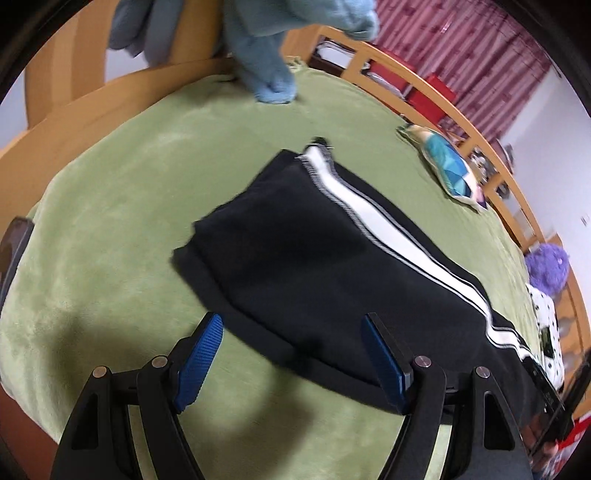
Can you tell if point (289, 355) is more than 9 cm away from the camera?
A) Yes
B) No
A
Going by depth from the camera, is point (406, 260) the nearer one relative to point (173, 307)?
A) Yes
B) No
B
Estimate how far point (170, 342) lies from point (122, 122) in the physical scene.
A) 61.8 cm
B) 29.4 cm
C) 14.0 cm
D) 129.7 cm
B
How far is point (170, 342) from me, looking through this camera?
A) 11.8 cm
B) 25.4 cm
A
From the camera's point of view, how much farther is point (360, 82) than point (475, 222)?
A) 17.3 cm
B) 9.8 cm
A
Would you say point (122, 122) lies more than 40 cm from where the camera is?
A) No
B) Yes
A
